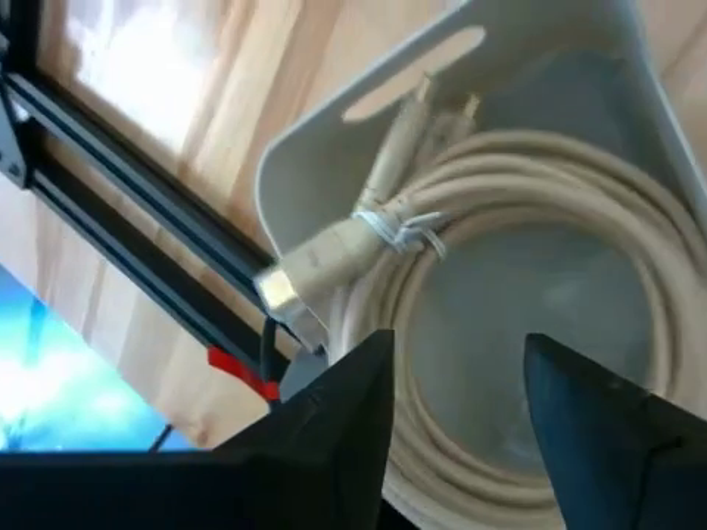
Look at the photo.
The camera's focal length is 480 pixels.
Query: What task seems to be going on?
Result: The gripper seems to be reaching for a coiled cable, either to pick it up or having just put it down.
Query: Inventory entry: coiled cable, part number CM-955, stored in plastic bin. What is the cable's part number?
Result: The cable's part number is CM-955.
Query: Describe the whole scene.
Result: A coiled beige cable, fastened with a white tie, sits in a grey plastic bin on a wooden surface. Dark gripper fingers reach in from the bottom edge. On the left are black metal bars, a bit of red, and a bright blue area.
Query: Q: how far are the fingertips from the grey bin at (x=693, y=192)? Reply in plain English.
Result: The distance from the fingertips to the grey bin at (x=693, y=192) is 0.138 m.
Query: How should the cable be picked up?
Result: Grip the coiled loop gently, avoiding the connectors.
